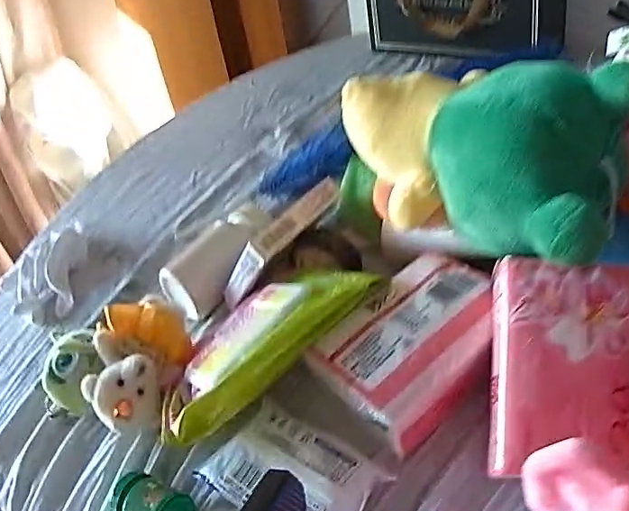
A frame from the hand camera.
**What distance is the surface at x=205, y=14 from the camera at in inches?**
39.3

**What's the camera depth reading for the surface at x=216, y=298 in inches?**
17.9

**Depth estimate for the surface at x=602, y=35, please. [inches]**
28.4

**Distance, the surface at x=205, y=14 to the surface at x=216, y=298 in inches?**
29.6

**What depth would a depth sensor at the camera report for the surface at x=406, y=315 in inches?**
13.5

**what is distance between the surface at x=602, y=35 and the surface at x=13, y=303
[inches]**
34.5

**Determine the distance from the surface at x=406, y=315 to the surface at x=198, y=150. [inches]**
18.9

